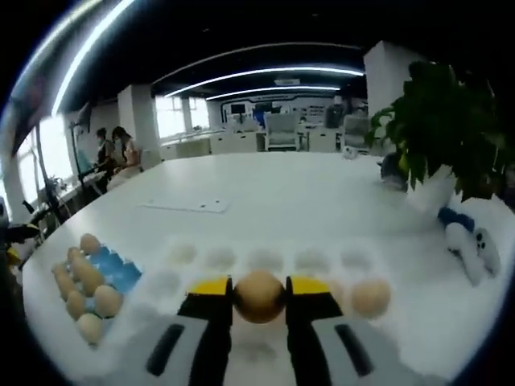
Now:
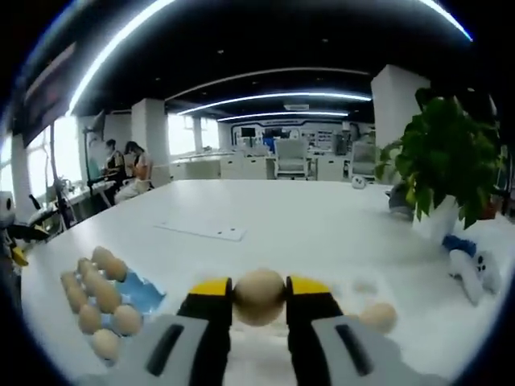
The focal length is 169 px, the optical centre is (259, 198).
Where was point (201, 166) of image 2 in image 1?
[191, 146]
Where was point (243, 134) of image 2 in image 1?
[233, 111]
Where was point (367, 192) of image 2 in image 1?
[358, 162]
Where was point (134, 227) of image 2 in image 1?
[122, 210]
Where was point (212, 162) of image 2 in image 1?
[202, 141]
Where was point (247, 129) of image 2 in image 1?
[237, 106]
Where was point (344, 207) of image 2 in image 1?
[335, 177]
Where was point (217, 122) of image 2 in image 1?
[206, 101]
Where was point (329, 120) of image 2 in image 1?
[321, 94]
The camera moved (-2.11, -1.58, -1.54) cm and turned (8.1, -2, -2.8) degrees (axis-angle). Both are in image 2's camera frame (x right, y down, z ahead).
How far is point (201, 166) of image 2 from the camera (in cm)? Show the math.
In image 1: (191, 146)
Lens distortion: too large to triangulate
Depth ~ 315.8 cm
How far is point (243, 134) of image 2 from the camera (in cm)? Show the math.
In image 1: (233, 111)
Lens distortion: too large to triangulate
Depth ~ 534.8 cm
